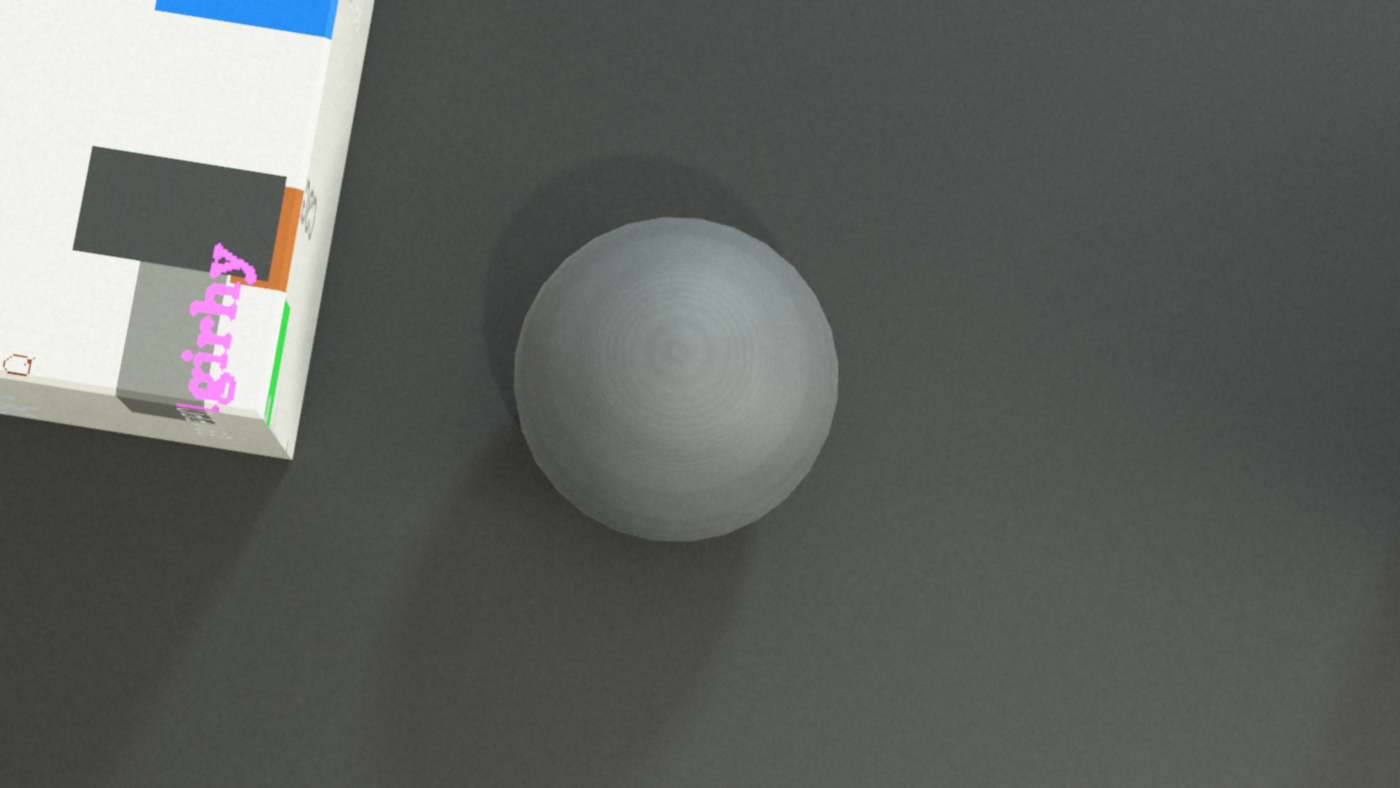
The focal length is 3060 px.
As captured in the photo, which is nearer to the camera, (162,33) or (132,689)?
(162,33)

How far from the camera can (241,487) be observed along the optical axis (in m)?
0.39

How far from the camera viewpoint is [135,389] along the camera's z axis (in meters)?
0.36

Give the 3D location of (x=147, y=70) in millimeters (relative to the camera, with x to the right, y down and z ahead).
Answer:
(-66, -38, 363)

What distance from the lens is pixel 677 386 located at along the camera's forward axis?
14.00 inches

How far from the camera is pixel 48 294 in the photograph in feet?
1.18

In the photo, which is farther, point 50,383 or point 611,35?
point 611,35

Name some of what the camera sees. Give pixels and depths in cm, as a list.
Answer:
- ball (675, 379): 35.6 cm

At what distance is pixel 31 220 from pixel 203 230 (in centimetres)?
2.0

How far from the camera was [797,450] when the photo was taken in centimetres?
36.5

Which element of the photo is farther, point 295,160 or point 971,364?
point 971,364

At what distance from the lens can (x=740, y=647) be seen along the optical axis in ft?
1.28

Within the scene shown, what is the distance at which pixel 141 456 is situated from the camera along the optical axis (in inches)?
15.43

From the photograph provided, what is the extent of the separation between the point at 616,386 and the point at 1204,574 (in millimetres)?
87

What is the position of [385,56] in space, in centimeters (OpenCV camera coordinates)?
(-4.1, -4.4, 40.1)

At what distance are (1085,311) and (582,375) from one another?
7.6 centimetres

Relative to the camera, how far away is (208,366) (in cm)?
35.7
